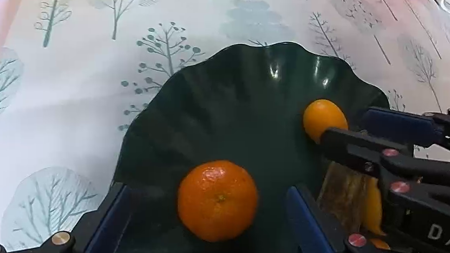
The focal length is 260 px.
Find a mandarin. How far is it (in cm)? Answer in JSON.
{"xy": [217, 200], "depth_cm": 12.8}
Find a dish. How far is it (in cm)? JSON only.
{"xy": [249, 89], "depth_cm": 18.3}
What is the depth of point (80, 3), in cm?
21.9
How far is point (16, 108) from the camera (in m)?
0.172
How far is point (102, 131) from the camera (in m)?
0.174
